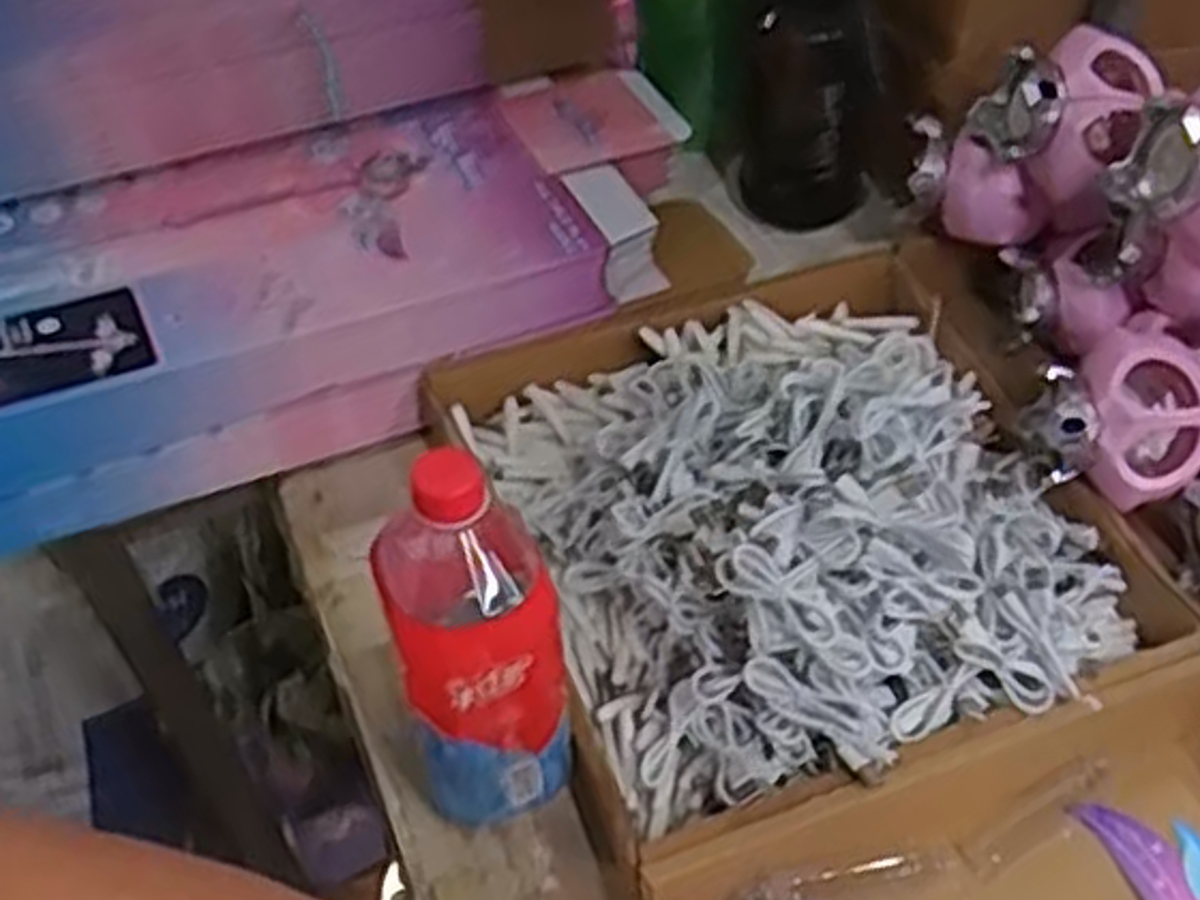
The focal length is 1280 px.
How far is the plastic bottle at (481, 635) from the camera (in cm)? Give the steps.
Edge pixels: (429, 448), (521, 813)
True size ≈ 17.7 cm
Size in pixels = √((521 − 429)² + (813 − 448)²) = 376 px
Distance from the camera = focal length × true size / size in pixels = 1280 × 17.7 / 376 = 60.3 cm
